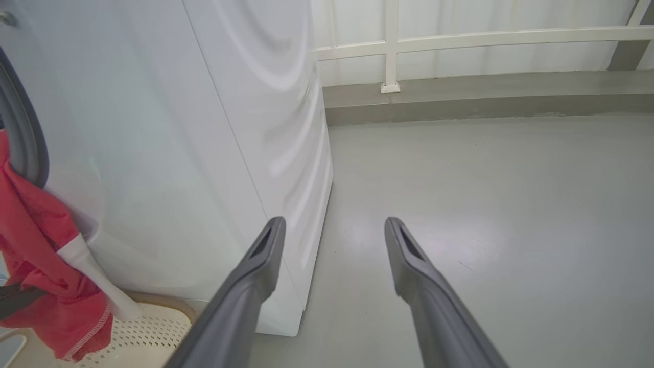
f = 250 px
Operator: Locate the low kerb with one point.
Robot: <460, 97>
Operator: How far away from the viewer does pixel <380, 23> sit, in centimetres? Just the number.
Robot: 89.6
